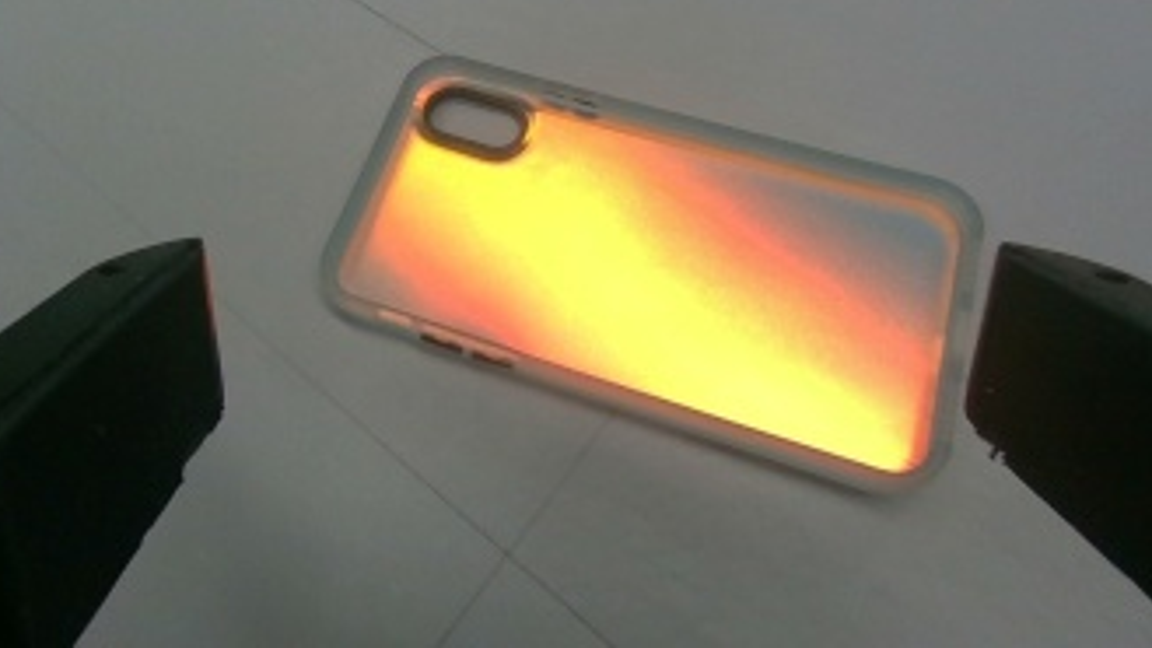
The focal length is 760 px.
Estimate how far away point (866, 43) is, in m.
0.207
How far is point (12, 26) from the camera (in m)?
0.248
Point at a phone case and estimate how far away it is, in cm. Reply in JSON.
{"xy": [656, 288], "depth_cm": 18.6}
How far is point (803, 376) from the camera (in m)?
0.174
